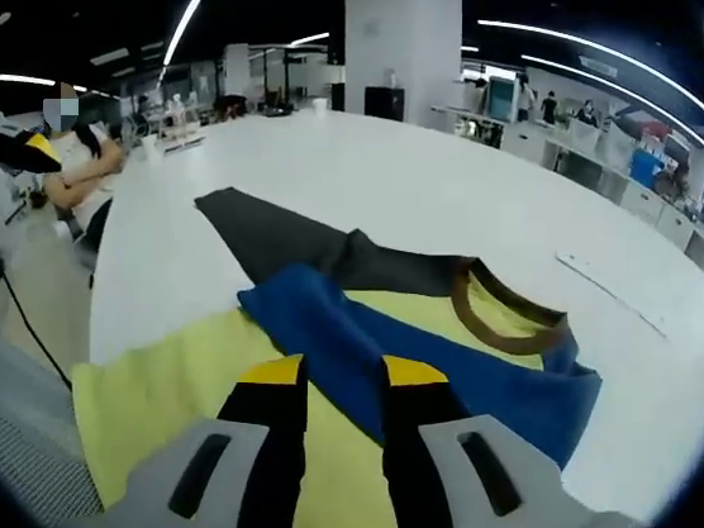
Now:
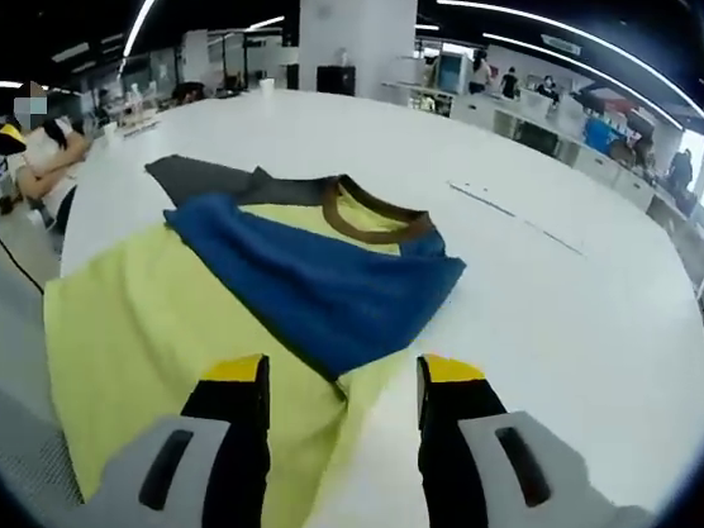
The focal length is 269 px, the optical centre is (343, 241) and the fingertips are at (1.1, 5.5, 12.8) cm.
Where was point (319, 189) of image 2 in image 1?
[444, 272]
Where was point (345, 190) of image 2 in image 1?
[474, 276]
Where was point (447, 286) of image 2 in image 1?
[588, 410]
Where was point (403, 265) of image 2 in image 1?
[550, 386]
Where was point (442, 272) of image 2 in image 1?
[584, 393]
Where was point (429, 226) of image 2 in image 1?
[567, 329]
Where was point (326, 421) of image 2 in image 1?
out of view
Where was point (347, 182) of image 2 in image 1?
[479, 268]
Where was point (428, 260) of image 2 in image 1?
[573, 378]
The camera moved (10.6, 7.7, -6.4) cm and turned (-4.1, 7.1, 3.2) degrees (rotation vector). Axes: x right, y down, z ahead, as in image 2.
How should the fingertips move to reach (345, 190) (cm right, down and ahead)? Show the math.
Same point in image 1: (474, 276)
Lens distortion: too large to triangulate
Depth by eye ≈ 34.4 cm
Right of the camera = (x − centre x) × depth / focal length = (345 − 343) × 34.4 / 269 = 0.3 cm
Down from the camera = (y − centre y) × depth / focal length = (190 − 241) × 34.4 / 269 = -6.5 cm
From the fingertips = (right, down, depth) − fingertips = (0.3, -6.5, 34.4) − (1.1, 5.5, 12.8) = (-0.8, -12.0, 21.6) cm
Between the fingers? no
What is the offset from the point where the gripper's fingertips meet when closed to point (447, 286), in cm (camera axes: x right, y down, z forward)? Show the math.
Same point in image 1: (588, 410)
Lens distortion: too large to triangulate
Depth by eye ≈ 22.0 cm
Right of the camera ≈ 9.1 cm
Down from the camera ≈ 4.0 cm
From the fingertips = (right, down, depth) − fingertips = (9.1, 4.0, 22.0) − (1.1, 5.5, 12.8) = (8.0, -1.5, 9.2) cm
Between the fingers? no
